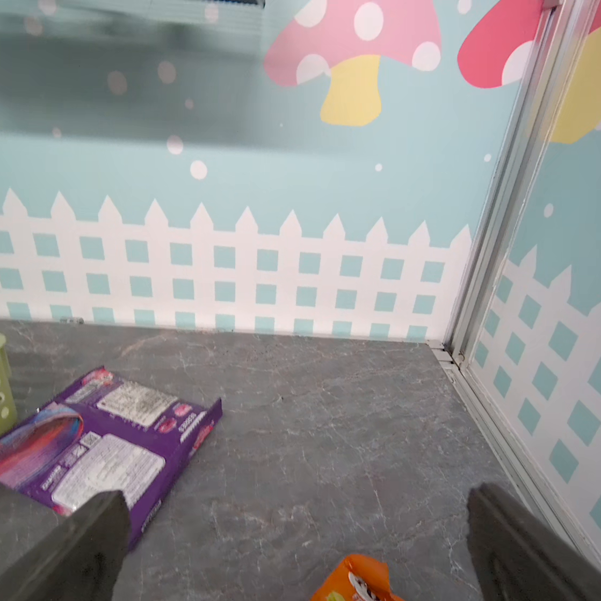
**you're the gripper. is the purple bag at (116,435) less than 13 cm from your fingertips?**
no

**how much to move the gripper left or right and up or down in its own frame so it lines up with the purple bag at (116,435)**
left: 16.1 cm, down: 14.5 cm

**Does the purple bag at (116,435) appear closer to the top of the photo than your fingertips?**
yes

